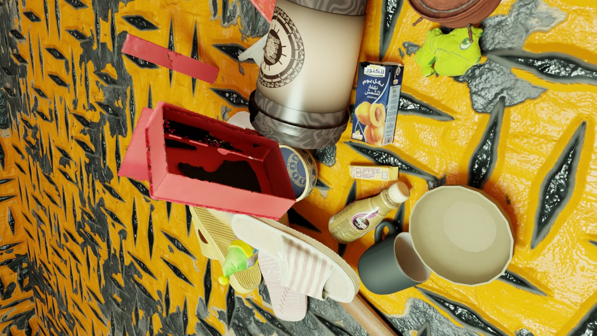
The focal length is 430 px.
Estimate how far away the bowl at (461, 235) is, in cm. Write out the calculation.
Endpoints: (409, 233), (513, 233)
True size ≈ 15.5 cm
Size in the image = 513 − 409 = 104 px
Distance = focal length × true size ÷ size in the image = 430 × 15.5 ÷ 104 = 64.1 cm
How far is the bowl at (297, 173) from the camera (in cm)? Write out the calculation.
Endpoints: (283, 144), (300, 200)
True size ≈ 11.3 cm
Size in the image = √((300 − 283)² + (200 − 144)²) = 59 px
Distance = focal length × true size ÷ size in the image = 430 × 11.3 ÷ 59 = 82.4 cm
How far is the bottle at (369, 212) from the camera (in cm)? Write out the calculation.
Endpoints: (331, 235), (407, 185)
True size ≈ 15.6 cm
Size in the image = √((407 − 331)² + (235 − 185)²) = 91 px
Distance = focal length × true size ÷ size in the image = 430 × 15.6 ÷ 91 = 73.7 cm
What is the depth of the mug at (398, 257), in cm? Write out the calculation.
Endpoints: (378, 223), (414, 285)
True size ≈ 12.1 cm
Size in the image = √((414 − 378)² + (285 − 223)²) = 72 px
Distance = focal length × true size ÷ size in the image = 430 × 12.1 ÷ 72 = 72.3 cm
